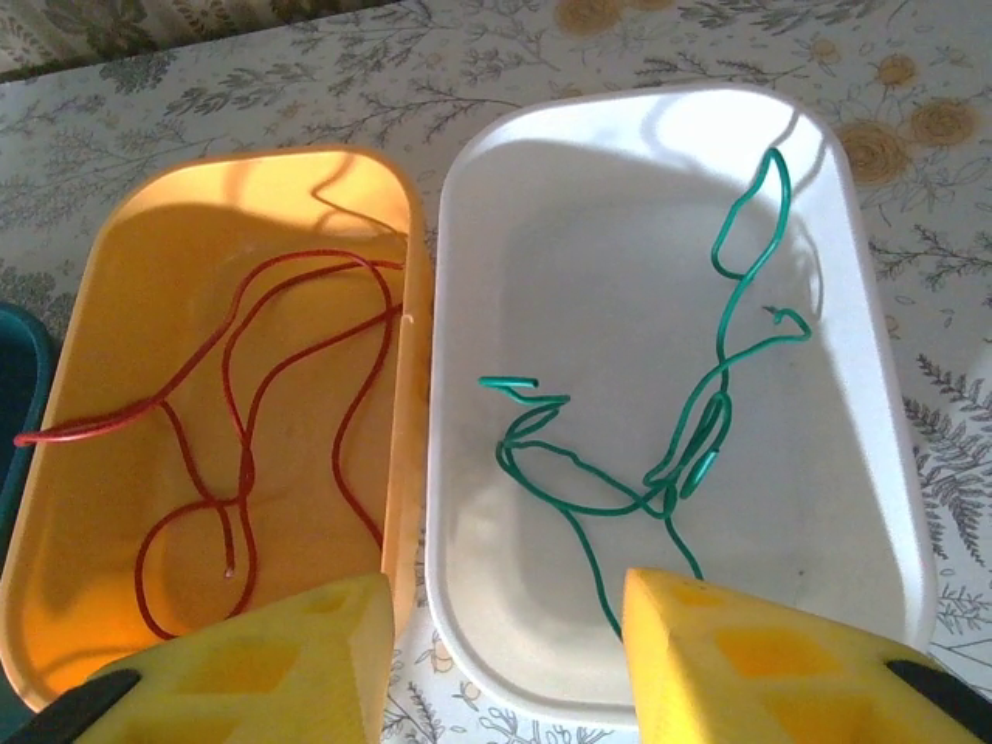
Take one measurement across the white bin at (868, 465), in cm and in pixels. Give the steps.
True span ≈ 16.4 cm
Edges: (430, 456), (892, 363)
Span in the image = √((892 − 430)² + (456 − 363)²) = 471 px
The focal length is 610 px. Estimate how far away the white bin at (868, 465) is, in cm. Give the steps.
Distance from the camera = focal length × true span / span in the image = 610 × 16.4 / 471 = 21.2 cm
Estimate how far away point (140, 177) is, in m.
0.384
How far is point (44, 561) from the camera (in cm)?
24.7
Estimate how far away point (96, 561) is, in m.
0.271
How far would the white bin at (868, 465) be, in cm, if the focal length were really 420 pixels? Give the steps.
Distance from the camera = focal length × true span / span in the image = 420 × 16.4 / 471 = 14.6 cm
